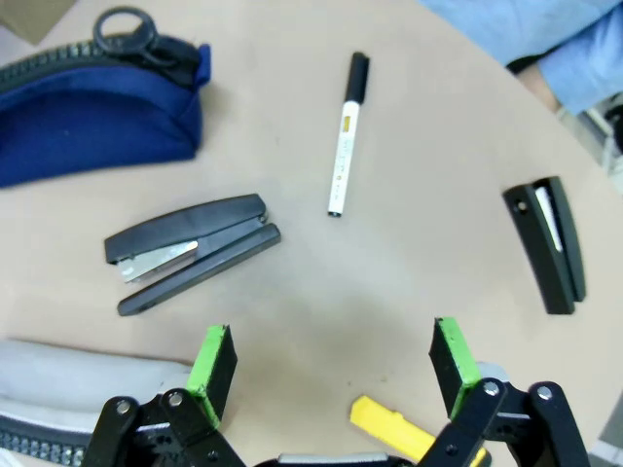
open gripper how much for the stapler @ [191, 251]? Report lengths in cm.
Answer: Approximately 5.0 cm.
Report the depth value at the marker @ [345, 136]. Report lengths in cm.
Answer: Approximately 25.6 cm.
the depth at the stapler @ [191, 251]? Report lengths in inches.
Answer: Approximately 8.9 in.
